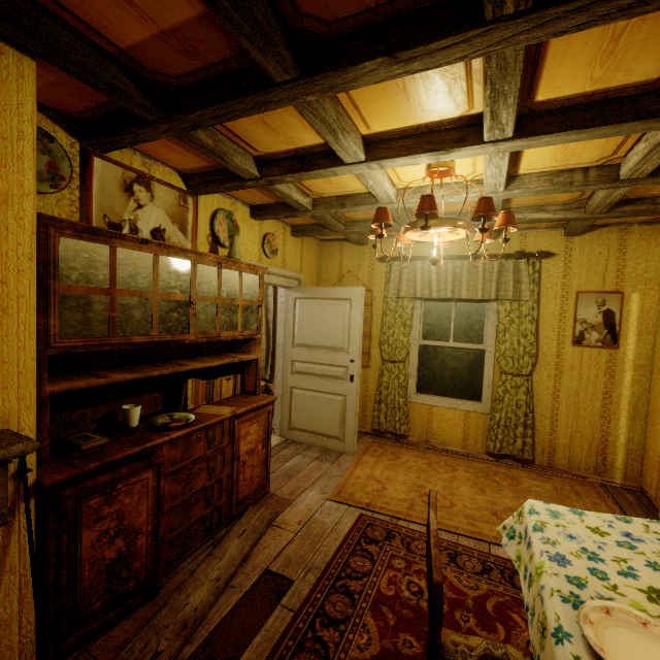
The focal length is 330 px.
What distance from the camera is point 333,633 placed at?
1.84 meters

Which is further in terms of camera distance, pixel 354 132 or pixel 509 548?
pixel 354 132

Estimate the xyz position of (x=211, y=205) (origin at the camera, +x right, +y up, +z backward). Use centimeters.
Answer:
(-112, 118, -313)

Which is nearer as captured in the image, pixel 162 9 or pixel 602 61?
pixel 162 9

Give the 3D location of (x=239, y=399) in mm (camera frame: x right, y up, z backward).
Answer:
(-833, -643, -3047)

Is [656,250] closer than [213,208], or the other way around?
[213,208]

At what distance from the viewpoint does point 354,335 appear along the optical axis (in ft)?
13.4

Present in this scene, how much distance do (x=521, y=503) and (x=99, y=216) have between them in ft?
14.3

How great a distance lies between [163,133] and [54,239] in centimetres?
86

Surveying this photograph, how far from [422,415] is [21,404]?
13.8 feet

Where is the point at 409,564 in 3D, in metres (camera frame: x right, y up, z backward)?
(0.58, -1.69, -2.38)

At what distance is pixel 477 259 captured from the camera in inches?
167

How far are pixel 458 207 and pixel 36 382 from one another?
11.8 ft

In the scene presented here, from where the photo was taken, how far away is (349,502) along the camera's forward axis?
3.12 meters

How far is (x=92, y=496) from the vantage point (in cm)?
172

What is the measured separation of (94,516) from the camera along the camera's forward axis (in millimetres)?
1731

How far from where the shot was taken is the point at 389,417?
15.5 feet

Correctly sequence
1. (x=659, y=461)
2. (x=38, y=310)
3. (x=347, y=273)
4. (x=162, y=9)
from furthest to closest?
(x=347, y=273) → (x=659, y=461) → (x=38, y=310) → (x=162, y=9)

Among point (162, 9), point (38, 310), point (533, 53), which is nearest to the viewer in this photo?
point (162, 9)

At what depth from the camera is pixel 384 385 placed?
469cm

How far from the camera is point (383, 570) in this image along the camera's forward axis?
2.31 meters

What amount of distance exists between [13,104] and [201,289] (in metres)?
1.33

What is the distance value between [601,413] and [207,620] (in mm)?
4288
